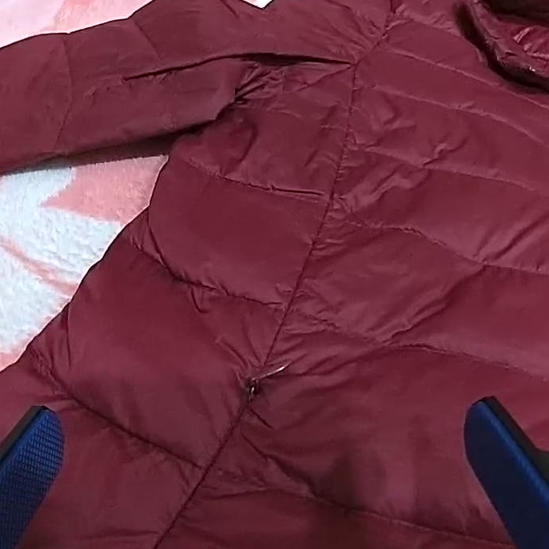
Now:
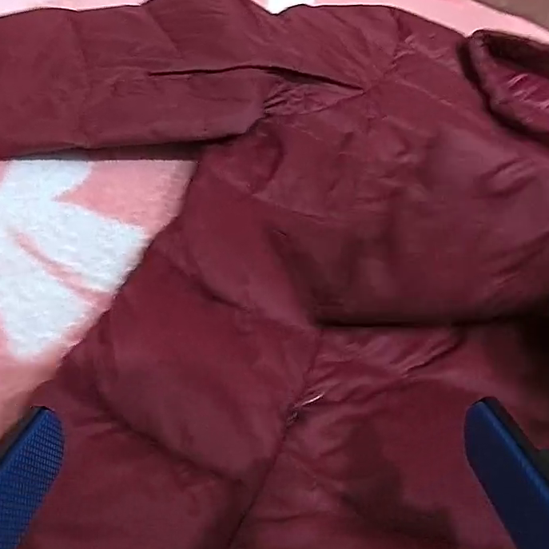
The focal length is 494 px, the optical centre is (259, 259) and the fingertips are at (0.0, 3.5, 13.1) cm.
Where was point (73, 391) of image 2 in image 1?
[35, 375]
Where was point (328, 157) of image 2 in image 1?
[306, 132]
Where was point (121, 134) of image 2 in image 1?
[96, 138]
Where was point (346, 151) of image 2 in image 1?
[328, 124]
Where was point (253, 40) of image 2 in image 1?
[229, 32]
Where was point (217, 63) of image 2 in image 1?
[190, 58]
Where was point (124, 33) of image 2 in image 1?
[109, 46]
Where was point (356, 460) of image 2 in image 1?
[321, 434]
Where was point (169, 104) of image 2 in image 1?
[141, 103]
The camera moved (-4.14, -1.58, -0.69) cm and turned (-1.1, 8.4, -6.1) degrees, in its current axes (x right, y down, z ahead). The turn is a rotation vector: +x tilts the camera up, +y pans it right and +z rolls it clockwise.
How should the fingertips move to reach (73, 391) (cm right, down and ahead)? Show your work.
In image 1: (35, 375)
Lens distortion: too large to triangulate
Depth by eye ≈ 14.6 cm
Right of the camera ≈ -6.0 cm
Down from the camera ≈ 4.2 cm
Offset = (right, down, depth) − fingertips = (-6.0, 4.2, 14.6) − (0.0, 3.5, 13.1) = (-6.0, 0.7, 1.5) cm
Between the fingers? no
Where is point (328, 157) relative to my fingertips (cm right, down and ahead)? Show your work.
In image 1: (306, 132)
Lens distortion: small
Without the rotation = (306, 132) rotated by (1.1, -8.4, 6.1) degrees = (247, 124)
Parallax in x = 247 − 328 = -81 px
Pixels from centre = 247 − 259 = -12 px
Depth = (focal length × move right − pixels from centre × move ahead) / parallax = (494 × (-4.14) − (-12) × (-0.69)) / (-81) = (-2045.16 − 8.28) / (-81) = -2053.44 / (-81) = 25.4 cm
Right of the camera ≈ 3.6 cm
Down from the camera ≈ -5.4 cm
Offset = (right, down, depth) − fingertips = (3.6, -5.4, 25.4) − (0.0, 3.5, 13.1) = (3.6, -8.9, 12.3) cm
Between the fingers? no
